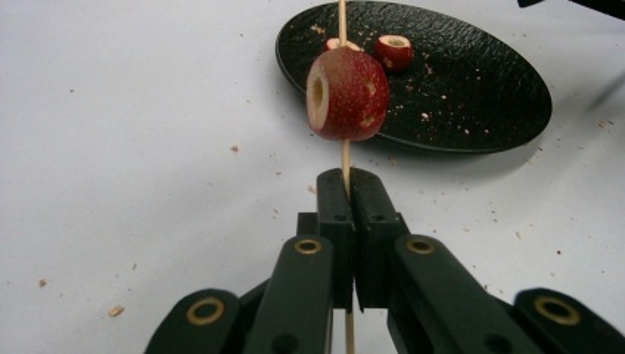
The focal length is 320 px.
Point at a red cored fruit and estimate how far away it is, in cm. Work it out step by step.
Position in the image: (345, 83)
Endpoints: (347, 49), (347, 139)
Span in the image = 139 - 49 = 90 px
Real span ≈ 2.3 cm
Depth = focal length × real span / span in the image = 320 × 2.3 / 90 = 8.2 cm
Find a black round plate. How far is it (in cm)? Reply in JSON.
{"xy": [469, 105], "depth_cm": 23.6}
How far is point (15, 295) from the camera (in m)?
0.128
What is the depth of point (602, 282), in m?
0.161
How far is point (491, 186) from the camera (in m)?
0.198
